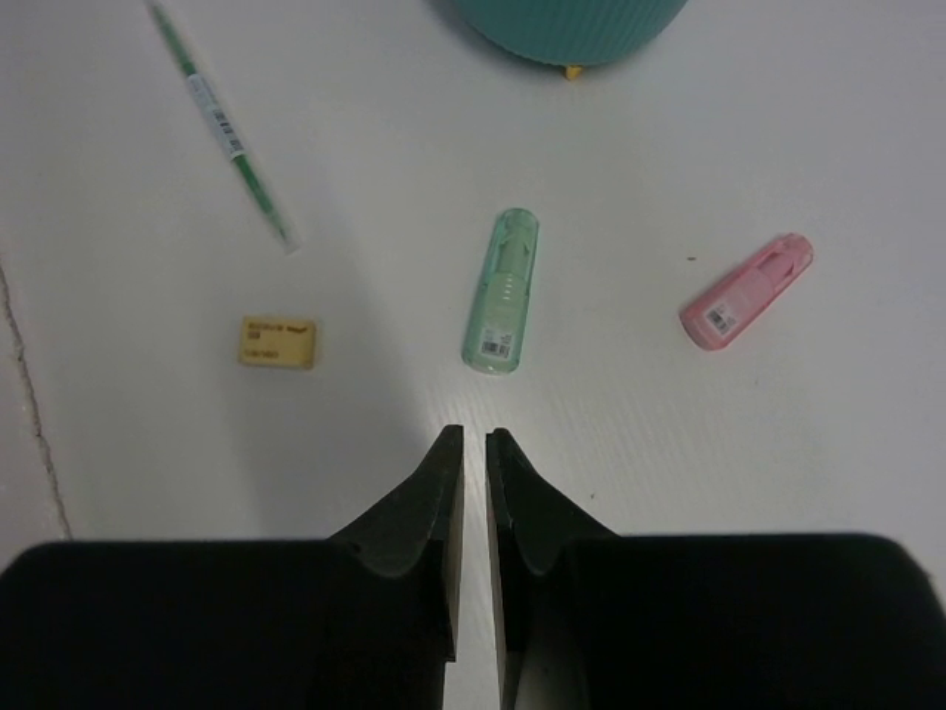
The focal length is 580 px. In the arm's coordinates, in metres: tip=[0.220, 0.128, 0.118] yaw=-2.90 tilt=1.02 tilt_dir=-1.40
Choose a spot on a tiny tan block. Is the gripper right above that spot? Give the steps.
Tiny tan block: at (271, 340)
Where the gripper would land: (445, 451)
Gap right in the picture: about -0.082 m
Gap up in the picture: about 0.051 m
Picture right, in the arm's axes = (cos(yaw), sin(yaw)) = (cos(-2.90), sin(-2.90)) = (-0.971, -0.239)
Picture up, in the arm's axes = (-sin(yaw), cos(yaw)) = (0.239, -0.971)
Move = gap right * picture right + gap up * picture up = -0.082 * (-0.971, -0.239) + 0.051 * (0.239, -0.971) = (0.092, -0.030) m
Goal = tip + move = (0.220, 0.128) + (0.092, -0.030) = (0.312, 0.098) m
Length of the move = sqrt(0.092^2 + (-0.030)^2) = 0.097 m
Lined up (within 0.02 m)? 0.097 >= 0.02, so no
